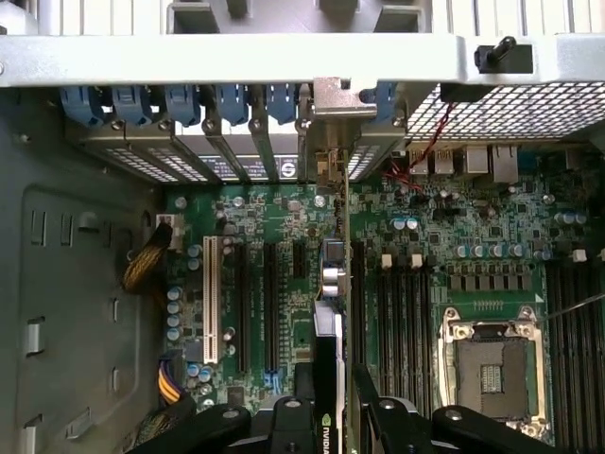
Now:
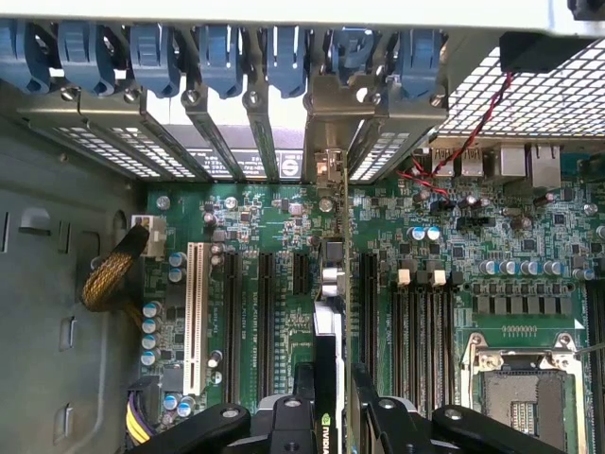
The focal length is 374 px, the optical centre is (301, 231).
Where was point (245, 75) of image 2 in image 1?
[250, 106]
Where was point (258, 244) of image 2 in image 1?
[262, 236]
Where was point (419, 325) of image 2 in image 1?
[401, 302]
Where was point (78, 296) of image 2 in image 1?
[119, 281]
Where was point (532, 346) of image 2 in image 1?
[498, 318]
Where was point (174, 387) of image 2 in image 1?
[195, 358]
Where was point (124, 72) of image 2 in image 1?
[157, 107]
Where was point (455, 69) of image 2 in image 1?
[410, 97]
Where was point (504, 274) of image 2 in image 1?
[474, 257]
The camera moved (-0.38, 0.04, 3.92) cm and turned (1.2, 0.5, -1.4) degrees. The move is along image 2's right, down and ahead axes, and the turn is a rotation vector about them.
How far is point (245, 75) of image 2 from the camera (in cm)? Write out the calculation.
In image 1: (250, 106)
Lens distortion: small
Corrected for the turn = (250, 106) rotated by (-1.2, -0.5, 1.4) degrees = (250, 113)
Parallax in y = 113 − 75 = 38 px
Pixels from centre = 113 − 231 = -118 px
Depth = (focal length × move down − pixels from centre × move ahead) ÷ parallax = (374 × 0.04 − (-118) × 3.92) ÷ 38 = (14.96 − (-462.56)) ÷ 38 = 477.52 ÷ 38 = 12.6 cm
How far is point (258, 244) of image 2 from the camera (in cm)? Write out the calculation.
In image 1: (262, 236)
Lens distortion: small
Corrected for the turn = (262, 236) rotated by (-1.2, -0.5, 1.4) degrees = (258, 243)
Parallax in y = 243 − 244 = -1 px, too small to triangulate
Depth ≈ 23.0 cm
